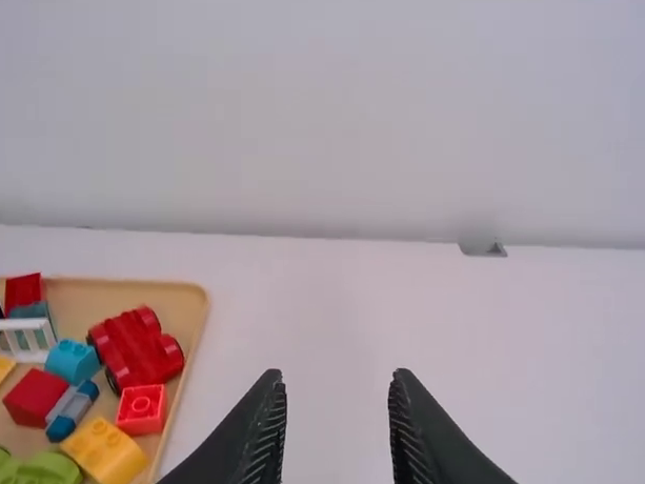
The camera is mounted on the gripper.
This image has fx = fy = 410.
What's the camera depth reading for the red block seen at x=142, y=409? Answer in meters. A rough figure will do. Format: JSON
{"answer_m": 0.33}
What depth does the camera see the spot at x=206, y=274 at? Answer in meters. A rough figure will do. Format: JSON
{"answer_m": 0.51}
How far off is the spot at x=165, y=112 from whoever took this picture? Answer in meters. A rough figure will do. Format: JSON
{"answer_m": 0.51}
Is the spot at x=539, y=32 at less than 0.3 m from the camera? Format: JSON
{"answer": false}
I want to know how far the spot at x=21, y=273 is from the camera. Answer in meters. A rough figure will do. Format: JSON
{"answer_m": 0.49}
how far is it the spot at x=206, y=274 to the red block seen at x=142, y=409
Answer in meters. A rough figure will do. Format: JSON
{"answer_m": 0.20}
